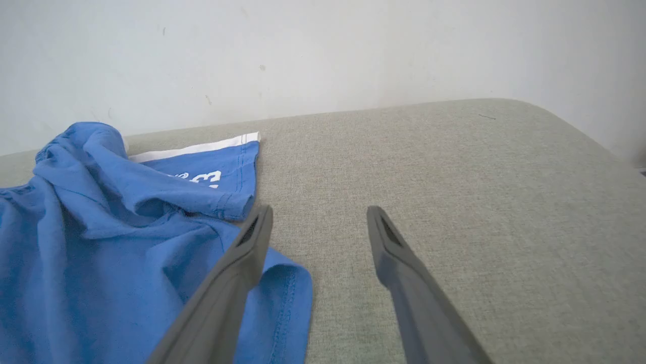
Estimate how far from the lens the garment at pixel (x=126, y=227) is. Report lengths in cm. Use a full sentence.
The camera is separated from the garment at pixel (x=126, y=227) by 18.3 cm.
I need to know: is pixel (x=309, y=147) nearer the camera than pixel (x=282, y=232) is? Yes or no?
no
How far away from the viewer does pixel (x=90, y=326) sit in cm? Use a full sentence.
Pixel (x=90, y=326) lies at roughly 14.2 cm from the camera.
Of pixel (x=285, y=238) and pixel (x=336, y=179), which lies nearer to the camera? Use a full sentence.
Of pixel (x=285, y=238) and pixel (x=336, y=179), the shallower in depth is pixel (x=285, y=238).
Give me the direct distance from the garment at pixel (x=126, y=227) to pixel (x=90, y=326). Report lengths in cm. Use a full sentence.
The vector from the garment at pixel (x=126, y=227) to pixel (x=90, y=326) has a length of 6.6 cm.
what depth is pixel (x=57, y=173) at
Report lengths in cm. Use a full sentence.
Pixel (x=57, y=173) has a depth from the camera of 22.1 cm.
Can you tell if pixel (x=492, y=223) is more than 9 cm away from the camera? Yes or no?
yes
